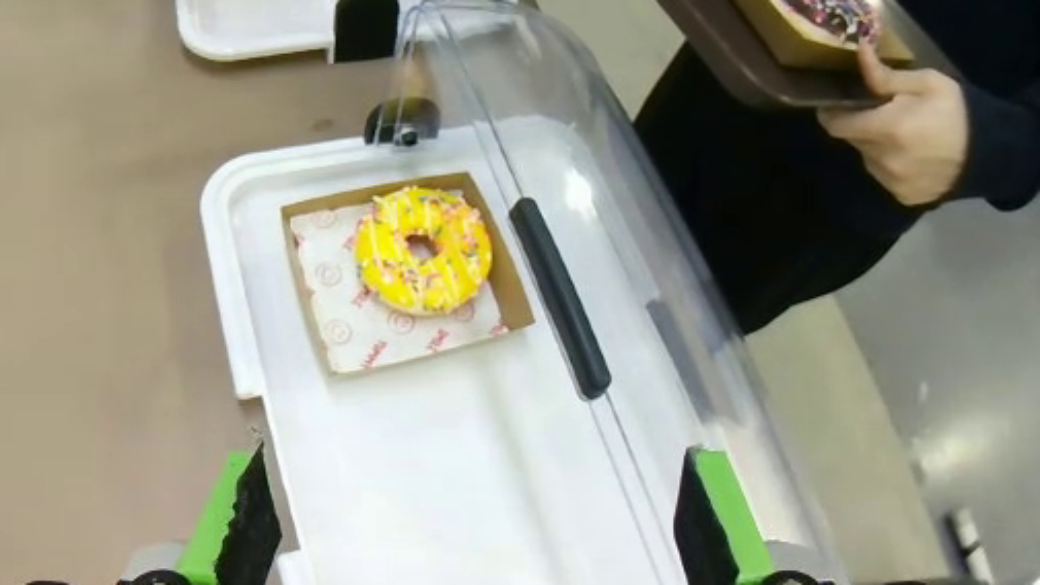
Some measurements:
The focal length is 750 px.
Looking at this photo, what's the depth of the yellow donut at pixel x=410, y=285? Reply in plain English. Looks like 490 millimeters.
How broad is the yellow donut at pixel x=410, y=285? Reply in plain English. 91 millimeters or so.
